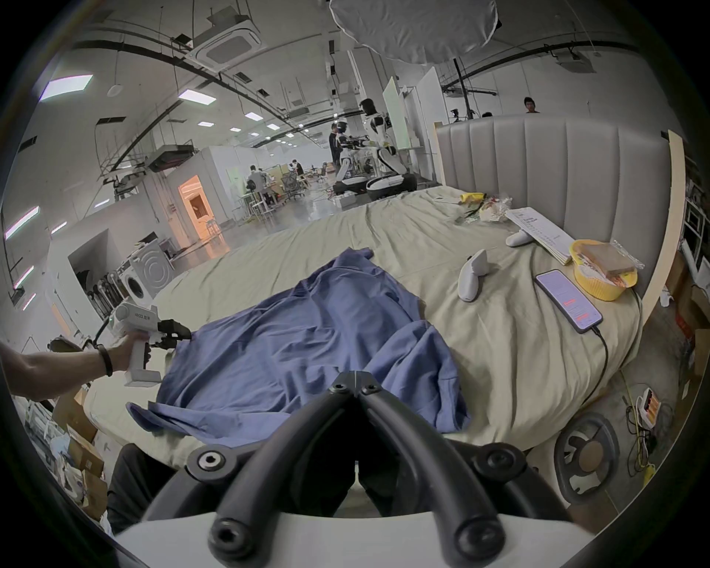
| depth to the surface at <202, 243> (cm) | 543 |
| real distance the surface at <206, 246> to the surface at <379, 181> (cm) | 492 |
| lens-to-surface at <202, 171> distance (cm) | 511 |
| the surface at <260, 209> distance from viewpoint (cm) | 531 |
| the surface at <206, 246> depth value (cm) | 481 |
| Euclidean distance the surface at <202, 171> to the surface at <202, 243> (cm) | 247 |
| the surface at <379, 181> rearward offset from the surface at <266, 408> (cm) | 250 |
